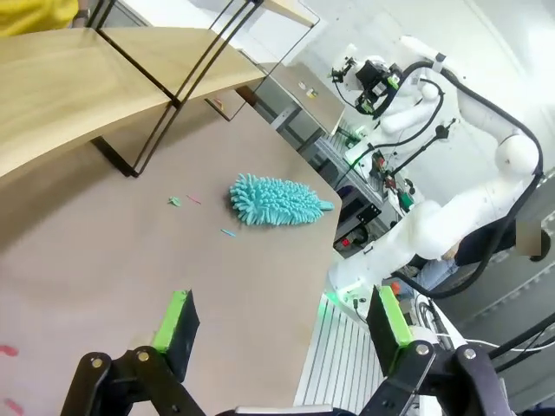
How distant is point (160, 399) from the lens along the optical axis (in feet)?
0.241

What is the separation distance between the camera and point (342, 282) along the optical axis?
92.9 cm

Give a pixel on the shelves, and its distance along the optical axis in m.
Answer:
(95, 86), 0.300 m

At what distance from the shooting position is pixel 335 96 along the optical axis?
252.9 centimetres

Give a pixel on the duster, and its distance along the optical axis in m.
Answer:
[277,201], 0.656 m

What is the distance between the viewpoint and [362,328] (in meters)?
0.918

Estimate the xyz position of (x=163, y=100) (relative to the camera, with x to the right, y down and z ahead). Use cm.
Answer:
(-14.9, -14.6, 37.8)

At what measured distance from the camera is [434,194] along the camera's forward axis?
3206 mm

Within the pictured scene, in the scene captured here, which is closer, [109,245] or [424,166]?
[109,245]

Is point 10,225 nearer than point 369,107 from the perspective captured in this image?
Yes

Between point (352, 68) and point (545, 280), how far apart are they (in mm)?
2133

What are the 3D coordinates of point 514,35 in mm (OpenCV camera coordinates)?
(2253, -1686, 2012)

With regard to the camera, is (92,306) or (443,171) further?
(443,171)

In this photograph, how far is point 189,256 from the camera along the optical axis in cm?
47.1

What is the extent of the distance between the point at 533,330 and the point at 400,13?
9.504 feet

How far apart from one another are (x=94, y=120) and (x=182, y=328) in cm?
25.5

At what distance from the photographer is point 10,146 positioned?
187 mm

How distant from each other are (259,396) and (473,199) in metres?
0.711

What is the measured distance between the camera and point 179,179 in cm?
55.7
